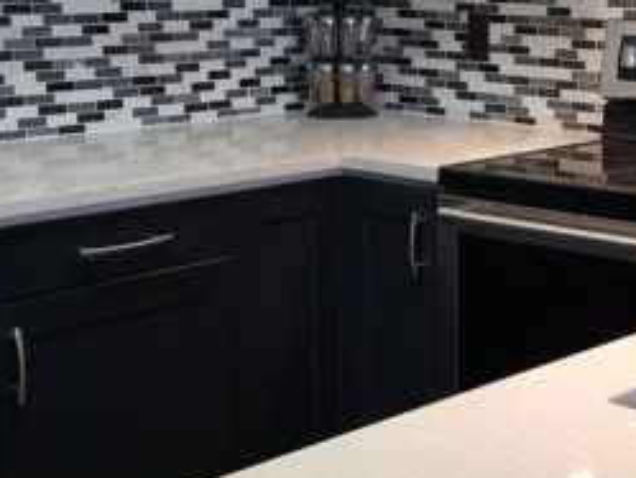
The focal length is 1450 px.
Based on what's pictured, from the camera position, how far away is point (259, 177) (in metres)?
2.93

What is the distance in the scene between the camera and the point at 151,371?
9.32 feet

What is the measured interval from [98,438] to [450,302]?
72cm

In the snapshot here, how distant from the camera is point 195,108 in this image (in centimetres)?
361

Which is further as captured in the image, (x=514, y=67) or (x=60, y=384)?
(x=514, y=67)

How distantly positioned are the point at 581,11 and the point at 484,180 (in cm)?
75

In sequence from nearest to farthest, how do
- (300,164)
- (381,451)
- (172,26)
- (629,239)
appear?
(381,451)
(629,239)
(300,164)
(172,26)

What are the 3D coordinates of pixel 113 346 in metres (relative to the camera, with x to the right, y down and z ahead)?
(-0.37, 0.20, 2.76)

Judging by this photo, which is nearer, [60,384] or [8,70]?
[60,384]

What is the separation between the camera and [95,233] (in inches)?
106

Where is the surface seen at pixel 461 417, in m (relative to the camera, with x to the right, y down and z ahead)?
(0.13, 0.17, 1.35)

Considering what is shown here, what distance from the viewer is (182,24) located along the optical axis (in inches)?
140

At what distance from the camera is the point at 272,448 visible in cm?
311

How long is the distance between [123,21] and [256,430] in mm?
1027

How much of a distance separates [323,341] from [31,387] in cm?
71

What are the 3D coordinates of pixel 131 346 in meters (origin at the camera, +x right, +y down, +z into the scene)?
(-0.35, 0.20, 2.79)

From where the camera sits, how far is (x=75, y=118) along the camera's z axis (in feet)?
11.1

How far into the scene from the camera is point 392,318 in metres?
3.06

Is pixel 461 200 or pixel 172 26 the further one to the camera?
pixel 172 26

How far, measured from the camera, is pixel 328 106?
3.70m

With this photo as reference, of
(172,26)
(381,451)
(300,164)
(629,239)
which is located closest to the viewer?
(381,451)

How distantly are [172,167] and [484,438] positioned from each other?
1689mm

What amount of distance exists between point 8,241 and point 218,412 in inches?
24.9
